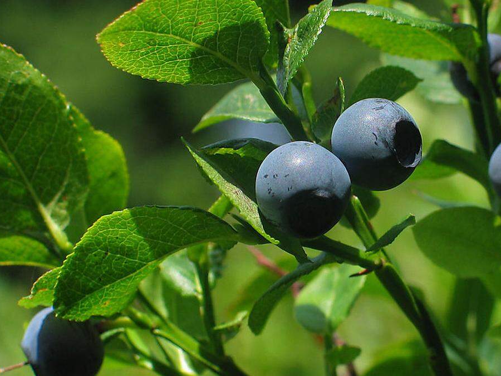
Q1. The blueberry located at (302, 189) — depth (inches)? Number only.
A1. 3.3

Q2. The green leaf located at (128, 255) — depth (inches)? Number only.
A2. 3.6

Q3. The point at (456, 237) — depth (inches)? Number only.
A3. 4.4

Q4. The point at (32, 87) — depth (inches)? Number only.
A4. 4.1

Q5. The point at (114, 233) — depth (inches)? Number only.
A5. 3.6

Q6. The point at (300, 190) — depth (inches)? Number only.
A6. 3.3

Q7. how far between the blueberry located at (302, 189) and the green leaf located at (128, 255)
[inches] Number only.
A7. 0.7

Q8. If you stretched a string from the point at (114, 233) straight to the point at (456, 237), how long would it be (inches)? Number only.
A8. 1.5

